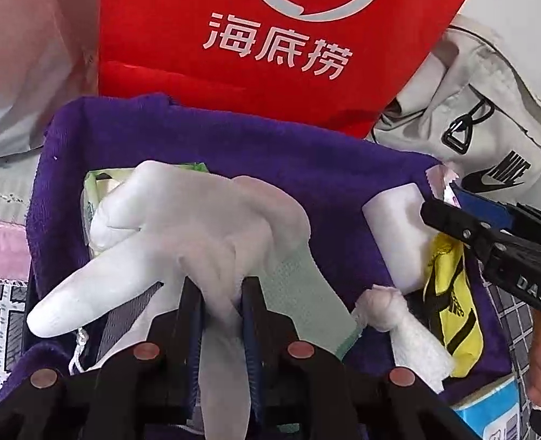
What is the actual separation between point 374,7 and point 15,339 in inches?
10.95

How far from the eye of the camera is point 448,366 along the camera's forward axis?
0.606 feet

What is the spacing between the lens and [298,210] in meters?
0.150

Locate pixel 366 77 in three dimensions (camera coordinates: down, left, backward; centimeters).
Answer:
(-10.1, -7.3, -21.9)

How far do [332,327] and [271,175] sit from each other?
0.129 m

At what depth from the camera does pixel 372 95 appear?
23.7 centimetres

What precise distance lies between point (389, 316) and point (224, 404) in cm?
13.1

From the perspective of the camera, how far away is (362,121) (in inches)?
10.29

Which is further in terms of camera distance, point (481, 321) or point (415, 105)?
point (415, 105)

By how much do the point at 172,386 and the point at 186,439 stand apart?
0.304 feet

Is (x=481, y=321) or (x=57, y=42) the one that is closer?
(x=57, y=42)

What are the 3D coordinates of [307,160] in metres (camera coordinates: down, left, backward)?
(-0.045, -0.029, -0.252)

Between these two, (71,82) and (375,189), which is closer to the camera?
(71,82)

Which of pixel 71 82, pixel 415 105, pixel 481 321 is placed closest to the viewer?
pixel 71 82

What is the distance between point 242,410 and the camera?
0.109m

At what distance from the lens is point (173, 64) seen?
0.188 meters

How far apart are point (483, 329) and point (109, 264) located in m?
0.286

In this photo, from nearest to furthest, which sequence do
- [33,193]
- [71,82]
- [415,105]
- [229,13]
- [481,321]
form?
[33,193] < [229,13] < [71,82] < [481,321] < [415,105]

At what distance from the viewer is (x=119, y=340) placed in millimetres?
130

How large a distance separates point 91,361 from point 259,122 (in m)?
0.180

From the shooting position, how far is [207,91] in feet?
0.690

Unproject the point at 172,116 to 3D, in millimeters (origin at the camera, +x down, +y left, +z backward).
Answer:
(-65, 61, -196)

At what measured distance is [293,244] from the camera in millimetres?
146
